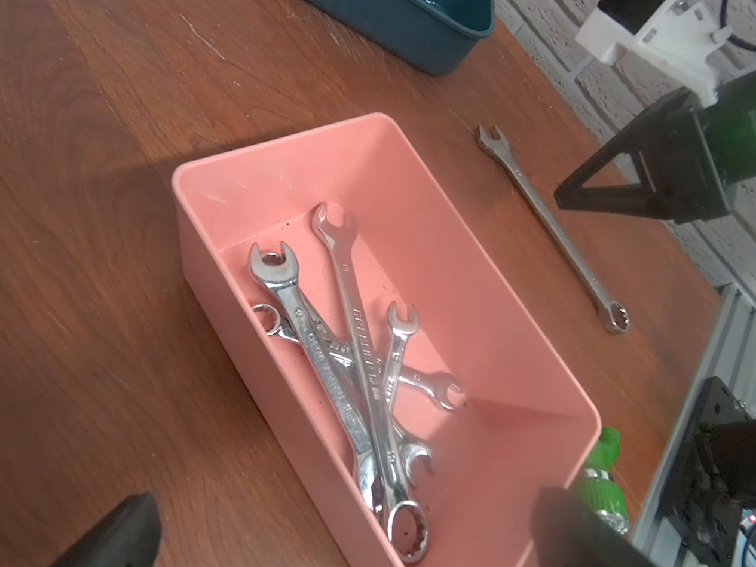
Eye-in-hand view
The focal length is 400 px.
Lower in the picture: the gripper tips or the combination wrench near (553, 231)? In the picture, the gripper tips appear lower than the combination wrench near (553, 231).
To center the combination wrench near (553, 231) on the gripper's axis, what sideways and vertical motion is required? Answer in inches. You'd move 8.7 in to the right and 3.0 in down.
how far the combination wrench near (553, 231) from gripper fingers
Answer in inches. I estimate 16.5 in.
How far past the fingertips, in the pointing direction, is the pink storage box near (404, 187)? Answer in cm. 21.8 cm or so.
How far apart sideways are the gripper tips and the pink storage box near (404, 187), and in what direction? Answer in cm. Estimate: 3.7 cm to the right.
